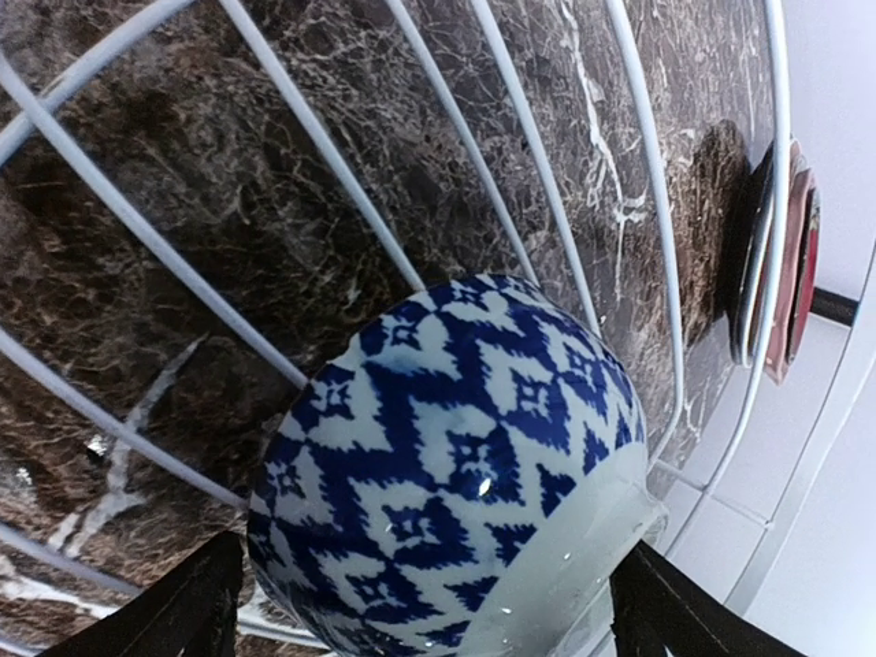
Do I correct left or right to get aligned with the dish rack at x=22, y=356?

Left.

